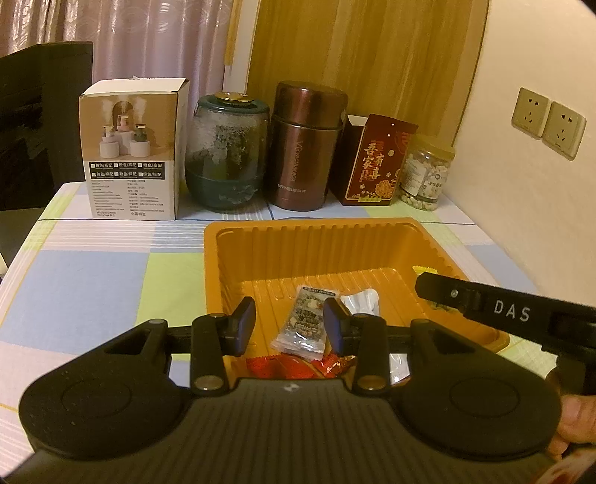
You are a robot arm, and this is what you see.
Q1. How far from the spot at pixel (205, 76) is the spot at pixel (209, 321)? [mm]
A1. 1247 mm

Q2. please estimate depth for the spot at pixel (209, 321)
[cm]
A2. 9.8 cm

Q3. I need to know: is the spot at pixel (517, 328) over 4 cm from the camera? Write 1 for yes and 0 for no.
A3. 1

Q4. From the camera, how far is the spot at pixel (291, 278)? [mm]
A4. 327 mm

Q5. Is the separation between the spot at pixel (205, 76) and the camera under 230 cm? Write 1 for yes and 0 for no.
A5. 1

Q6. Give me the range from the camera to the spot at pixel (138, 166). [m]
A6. 0.312 m

